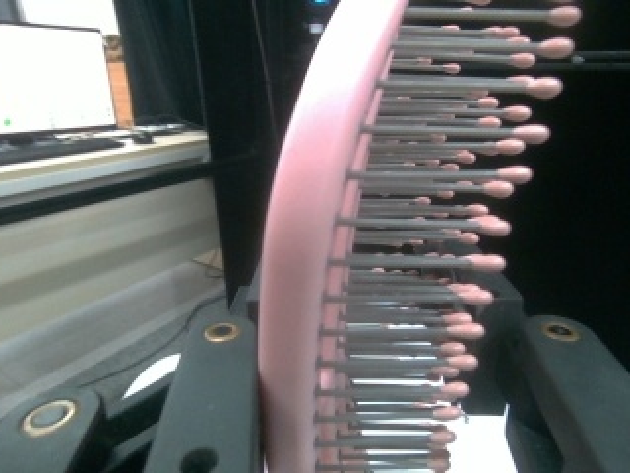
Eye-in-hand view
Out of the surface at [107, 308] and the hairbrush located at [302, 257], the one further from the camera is the surface at [107, 308].
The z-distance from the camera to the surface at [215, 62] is 1.23 m.
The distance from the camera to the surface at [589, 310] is 1.02 m.
